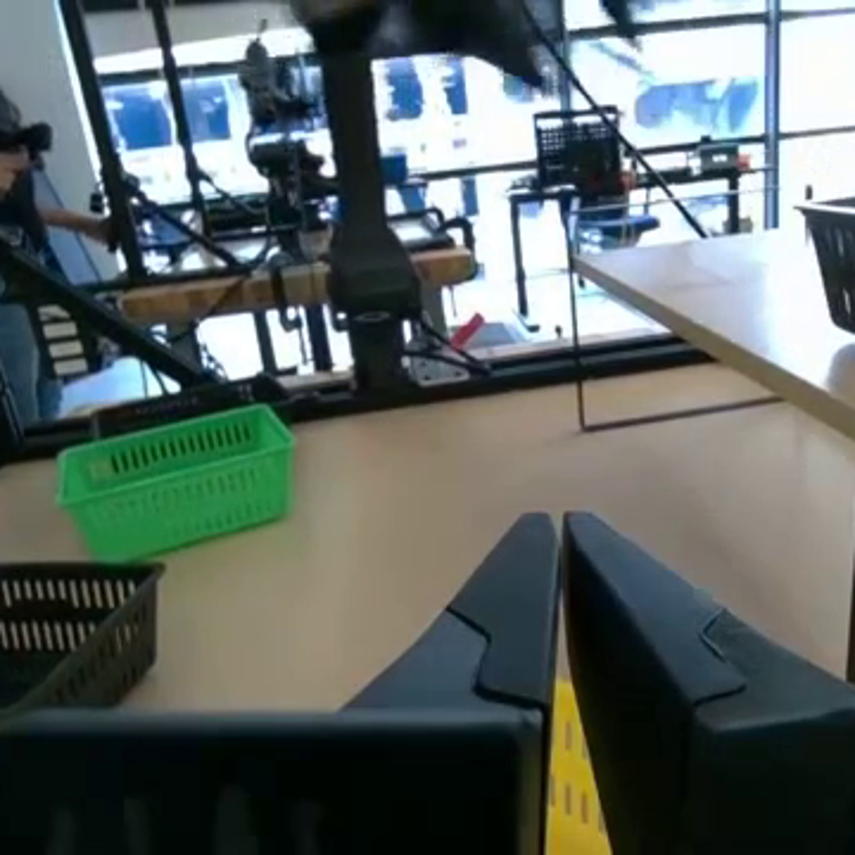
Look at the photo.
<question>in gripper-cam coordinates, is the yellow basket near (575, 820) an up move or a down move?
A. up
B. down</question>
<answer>B</answer>
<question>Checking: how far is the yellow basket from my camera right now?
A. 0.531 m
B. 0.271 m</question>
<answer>B</answer>
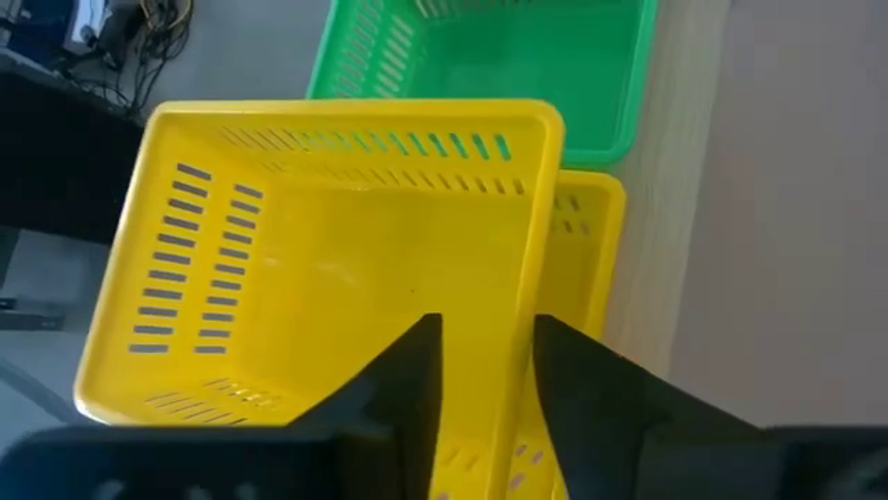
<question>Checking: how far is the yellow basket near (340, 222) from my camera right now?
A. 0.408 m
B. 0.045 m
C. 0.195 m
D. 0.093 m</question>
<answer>C</answer>
